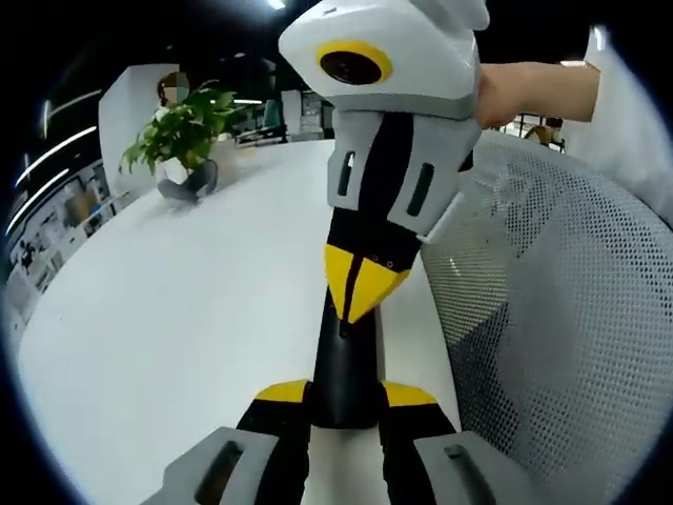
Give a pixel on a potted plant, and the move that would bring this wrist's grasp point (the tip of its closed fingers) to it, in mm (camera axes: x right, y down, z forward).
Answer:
(184, 138), offset (-414, -388, 247)

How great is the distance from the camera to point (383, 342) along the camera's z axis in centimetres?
15.2

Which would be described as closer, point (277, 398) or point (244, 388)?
point (277, 398)

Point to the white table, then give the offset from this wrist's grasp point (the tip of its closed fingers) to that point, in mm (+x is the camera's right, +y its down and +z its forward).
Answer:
(190, 316), offset (-144, -9, 42)

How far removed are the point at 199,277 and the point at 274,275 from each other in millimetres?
96

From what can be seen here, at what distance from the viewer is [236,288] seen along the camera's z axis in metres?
0.196

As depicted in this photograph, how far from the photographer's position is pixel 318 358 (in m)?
0.128

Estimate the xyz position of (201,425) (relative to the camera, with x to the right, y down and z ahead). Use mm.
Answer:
(-96, 100, 94)

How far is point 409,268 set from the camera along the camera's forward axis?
0.118 meters

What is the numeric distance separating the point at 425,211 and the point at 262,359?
0.457ft

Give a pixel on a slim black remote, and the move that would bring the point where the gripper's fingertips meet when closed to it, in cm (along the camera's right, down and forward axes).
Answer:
(342,363), offset (-0.1, 0.2, -0.6)

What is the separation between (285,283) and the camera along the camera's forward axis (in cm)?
20.2

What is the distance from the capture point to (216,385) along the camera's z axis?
11.9 cm

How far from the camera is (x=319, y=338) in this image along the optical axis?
0.145 metres

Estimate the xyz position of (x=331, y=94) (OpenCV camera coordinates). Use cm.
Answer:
(-0.8, -8.6, 8.3)

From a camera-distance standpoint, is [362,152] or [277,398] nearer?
[277,398]

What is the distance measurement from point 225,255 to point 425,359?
0.796 ft

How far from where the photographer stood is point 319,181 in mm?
461

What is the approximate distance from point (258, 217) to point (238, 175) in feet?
1.334

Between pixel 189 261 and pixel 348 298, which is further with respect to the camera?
pixel 189 261
